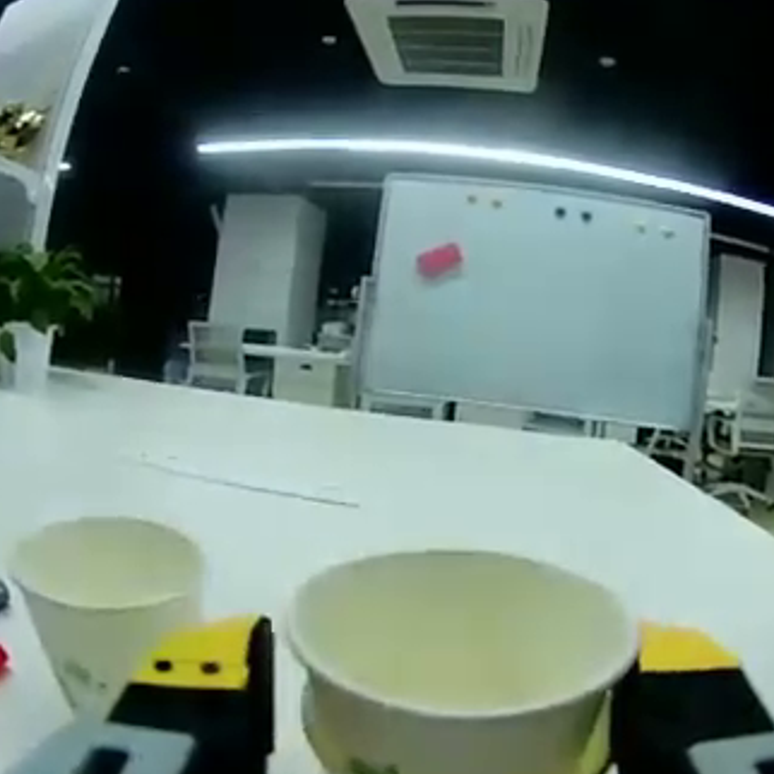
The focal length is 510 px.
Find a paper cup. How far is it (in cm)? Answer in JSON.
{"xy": [106, 585], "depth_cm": 14.0}
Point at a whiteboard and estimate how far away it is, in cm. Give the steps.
Location: (573, 308)
Endpoints: (526, 409), (553, 189)
Size in the image = √((553 − 526)² + (409 − 189)²) = 222 px
Real size ≈ 58.6 cm
Depth = focal length × real size / size in the image = 510 × 58.6 / 222 = 134.6 cm
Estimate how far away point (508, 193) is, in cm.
127.0
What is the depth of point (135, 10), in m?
1.893
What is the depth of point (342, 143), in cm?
387.2
